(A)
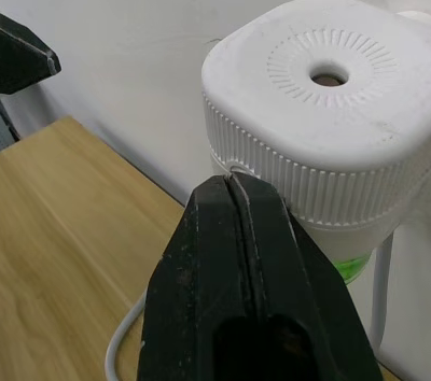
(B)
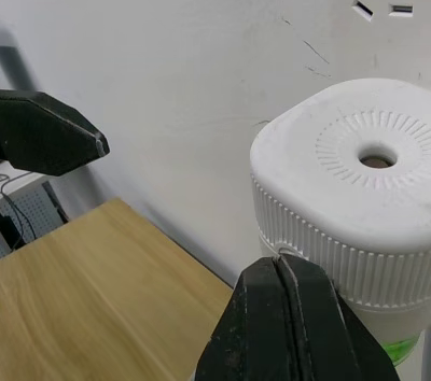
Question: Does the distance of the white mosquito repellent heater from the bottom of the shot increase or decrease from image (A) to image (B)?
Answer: decrease

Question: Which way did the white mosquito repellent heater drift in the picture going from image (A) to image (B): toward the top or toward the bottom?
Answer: toward the bottom

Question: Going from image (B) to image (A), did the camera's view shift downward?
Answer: yes

